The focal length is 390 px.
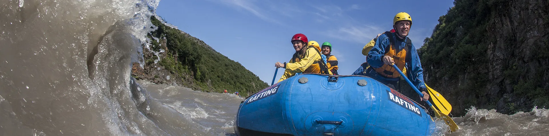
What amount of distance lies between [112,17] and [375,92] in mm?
2381

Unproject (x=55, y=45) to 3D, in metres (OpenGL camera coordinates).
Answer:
(-1.32, 0.14, -2.37)

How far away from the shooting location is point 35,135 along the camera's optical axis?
6.68 ft

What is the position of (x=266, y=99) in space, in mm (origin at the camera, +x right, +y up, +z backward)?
(-80, -321, -4012)

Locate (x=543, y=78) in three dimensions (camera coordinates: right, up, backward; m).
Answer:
(7.43, -0.28, -10.84)

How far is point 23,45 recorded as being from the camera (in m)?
2.21

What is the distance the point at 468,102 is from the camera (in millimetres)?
14664

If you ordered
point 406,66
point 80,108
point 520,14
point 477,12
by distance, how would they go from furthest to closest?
point 477,12 → point 520,14 → point 406,66 → point 80,108

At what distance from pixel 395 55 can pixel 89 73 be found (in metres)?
3.86

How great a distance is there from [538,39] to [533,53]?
0.44 metres

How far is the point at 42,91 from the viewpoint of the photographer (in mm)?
2164

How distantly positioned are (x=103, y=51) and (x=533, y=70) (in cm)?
1221

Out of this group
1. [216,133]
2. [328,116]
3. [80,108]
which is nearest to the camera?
[80,108]

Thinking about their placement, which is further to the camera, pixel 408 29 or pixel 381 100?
pixel 408 29

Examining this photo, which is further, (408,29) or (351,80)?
(408,29)

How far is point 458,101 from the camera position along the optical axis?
1575 cm

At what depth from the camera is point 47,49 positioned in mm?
2307

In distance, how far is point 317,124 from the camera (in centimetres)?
363

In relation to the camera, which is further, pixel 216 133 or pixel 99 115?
pixel 216 133

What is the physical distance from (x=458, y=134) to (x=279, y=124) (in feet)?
7.86

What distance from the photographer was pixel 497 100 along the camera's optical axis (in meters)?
12.8

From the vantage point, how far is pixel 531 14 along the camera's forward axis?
11.9 meters

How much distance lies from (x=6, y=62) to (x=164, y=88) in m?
14.6
